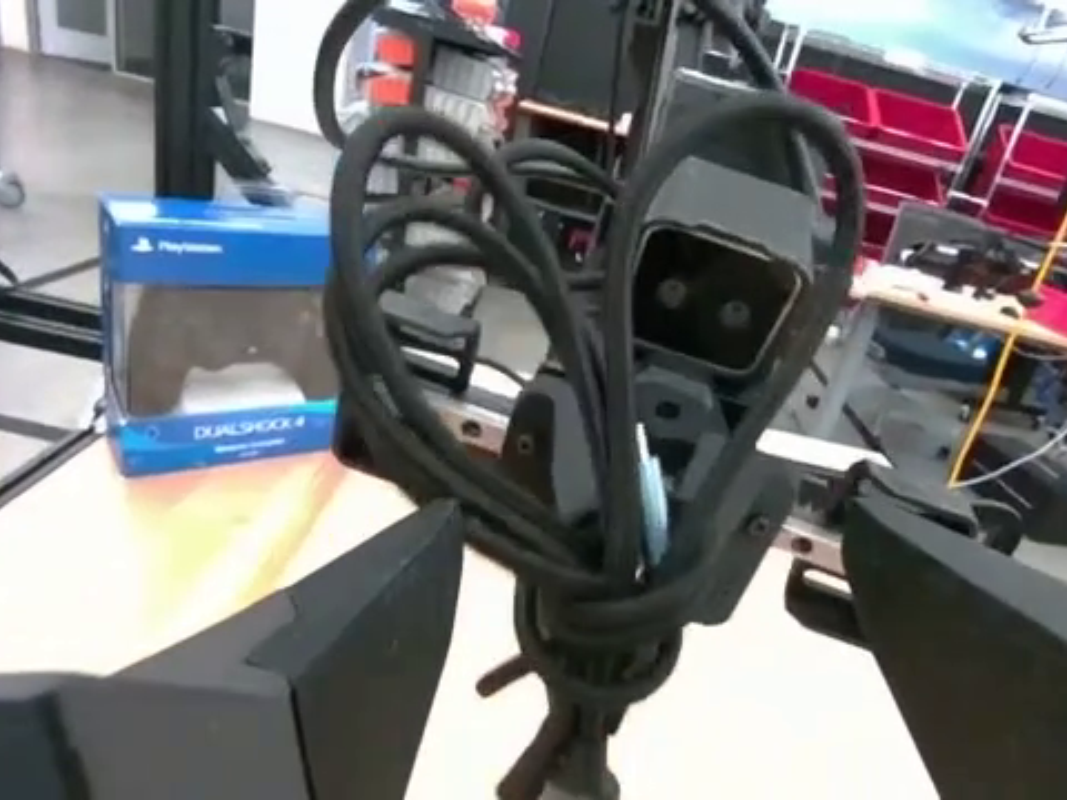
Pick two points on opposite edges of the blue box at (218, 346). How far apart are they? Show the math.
True size ≈ 18.7 cm
Opposite edges: (214, 204), (223, 463)
Size in the image = √((223 - 214)² + (463 - 204)²) = 259 px
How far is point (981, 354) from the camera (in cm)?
317.3
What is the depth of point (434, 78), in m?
2.42
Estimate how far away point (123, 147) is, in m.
4.55
